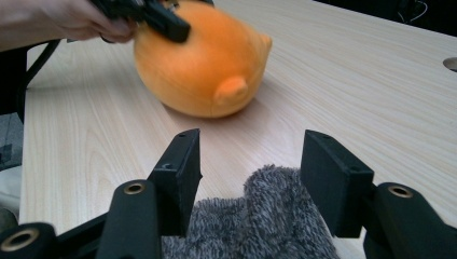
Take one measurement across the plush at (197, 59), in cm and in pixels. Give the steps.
True size ~ 13.1 cm
Opposite edges: (138, 30), (256, 89)
Size in pixels = sqrt((256 - 138)**2 + (89 - 30)**2) = 132 px
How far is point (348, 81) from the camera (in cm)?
30.3
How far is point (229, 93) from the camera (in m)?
0.214
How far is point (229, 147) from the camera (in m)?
0.237
